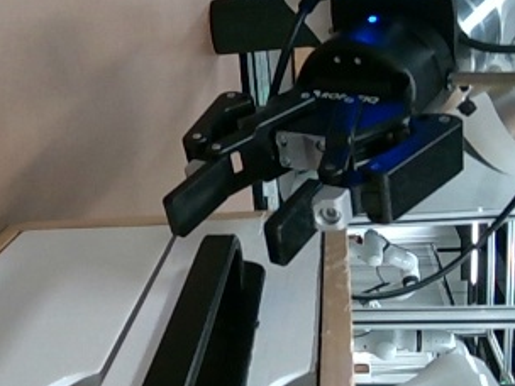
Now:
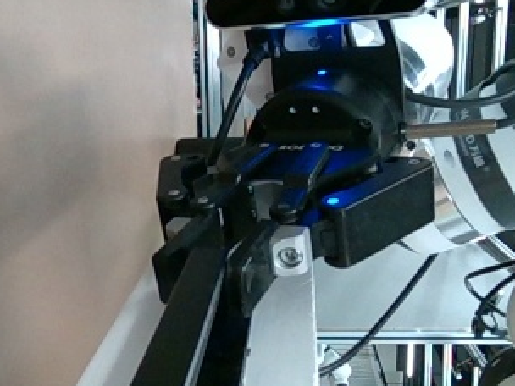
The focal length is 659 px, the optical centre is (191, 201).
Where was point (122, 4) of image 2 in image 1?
out of view
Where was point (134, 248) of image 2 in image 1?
[171, 92]
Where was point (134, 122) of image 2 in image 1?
out of view
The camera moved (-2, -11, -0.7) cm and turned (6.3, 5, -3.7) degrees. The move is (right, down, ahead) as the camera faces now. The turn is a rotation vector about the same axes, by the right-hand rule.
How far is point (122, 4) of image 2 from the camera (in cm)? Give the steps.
Same point in image 1: out of view, so can't triangulate
Depth by eye ≈ 79.9 cm
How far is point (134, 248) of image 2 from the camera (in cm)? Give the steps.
Same point in image 1: (171, 92)
Lens distortion: small
Without the rotation = (171, 92) rotated by (-6.3, -5, 3.7) degrees = (118, 162)
Shift in y = 162 − 248 = -86 px
Pixels from centre = 162 − 201 = -39 px
Depth = (focal length × move down − pixels from centre × move ahead) ÷ shift = (659 × (-11) − (-39) × (-0.7)) ÷ (-86) = (-7249 − 27.3) ÷ (-86) = -7276.3 ÷ (-86) = 84.6 cm
